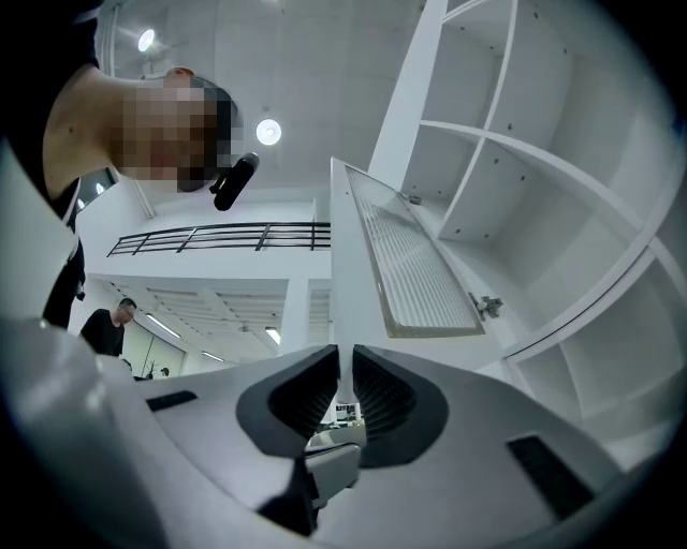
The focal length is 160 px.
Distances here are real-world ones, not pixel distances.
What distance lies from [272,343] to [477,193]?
512.8cm

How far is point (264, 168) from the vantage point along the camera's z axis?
9.976 feet

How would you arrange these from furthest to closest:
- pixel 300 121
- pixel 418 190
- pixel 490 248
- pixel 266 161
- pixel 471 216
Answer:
pixel 266 161 → pixel 300 121 → pixel 418 190 → pixel 490 248 → pixel 471 216

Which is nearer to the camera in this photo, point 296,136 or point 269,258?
point 269,258

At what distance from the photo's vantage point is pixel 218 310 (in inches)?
113.56

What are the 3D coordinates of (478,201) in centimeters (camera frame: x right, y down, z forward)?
(32.3, -16.7, 30.9)

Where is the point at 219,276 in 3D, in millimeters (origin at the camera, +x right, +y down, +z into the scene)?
(-1547, 76, 1721)

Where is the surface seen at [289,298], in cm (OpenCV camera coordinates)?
(-56.4, 29.4, 159.8)

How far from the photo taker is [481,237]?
399mm

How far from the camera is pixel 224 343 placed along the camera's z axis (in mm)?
3958

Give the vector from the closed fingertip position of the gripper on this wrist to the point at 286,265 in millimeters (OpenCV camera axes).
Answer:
(-696, -109, 1784)

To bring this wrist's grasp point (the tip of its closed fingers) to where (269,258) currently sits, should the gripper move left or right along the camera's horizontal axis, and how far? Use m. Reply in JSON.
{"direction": "left", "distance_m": 0.932}

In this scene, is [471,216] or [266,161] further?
[266,161]

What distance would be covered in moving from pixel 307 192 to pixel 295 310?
10.117 ft

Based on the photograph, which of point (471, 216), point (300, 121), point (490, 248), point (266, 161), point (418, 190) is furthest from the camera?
point (266, 161)

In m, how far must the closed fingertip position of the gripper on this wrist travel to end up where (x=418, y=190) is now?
0.69

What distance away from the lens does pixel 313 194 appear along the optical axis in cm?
364.4

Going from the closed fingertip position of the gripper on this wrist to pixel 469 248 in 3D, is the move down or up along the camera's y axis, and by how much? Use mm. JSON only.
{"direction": "up", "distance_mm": 115}

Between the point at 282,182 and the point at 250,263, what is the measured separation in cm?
243.5

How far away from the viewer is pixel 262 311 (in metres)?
2.94

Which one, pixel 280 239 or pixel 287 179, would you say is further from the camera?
pixel 287 179

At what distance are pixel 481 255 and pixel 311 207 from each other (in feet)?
12.49

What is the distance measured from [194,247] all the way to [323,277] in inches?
102.62

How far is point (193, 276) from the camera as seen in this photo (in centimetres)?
167.9

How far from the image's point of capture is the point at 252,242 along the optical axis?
2510 mm

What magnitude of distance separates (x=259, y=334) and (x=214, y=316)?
119.7 cm

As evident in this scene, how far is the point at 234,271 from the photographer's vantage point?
1.78 meters
